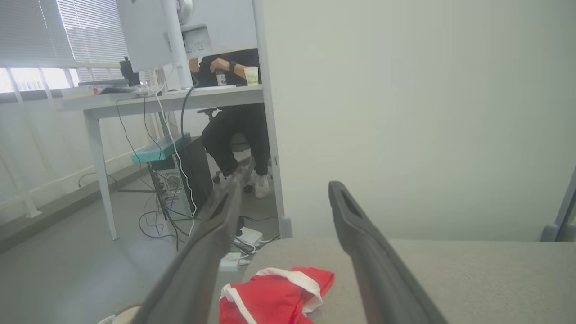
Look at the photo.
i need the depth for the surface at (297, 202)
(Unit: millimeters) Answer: Approximately 912 mm.
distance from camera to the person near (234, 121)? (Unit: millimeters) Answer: I'd say 1665 mm.
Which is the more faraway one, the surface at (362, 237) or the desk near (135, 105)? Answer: The farther one is the desk near (135, 105).
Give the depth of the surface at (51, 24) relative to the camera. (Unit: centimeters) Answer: Its depth is about 161.9 cm.
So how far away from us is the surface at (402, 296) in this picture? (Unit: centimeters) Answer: Depth: 5.5 cm.
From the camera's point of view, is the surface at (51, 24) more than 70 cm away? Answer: Yes.
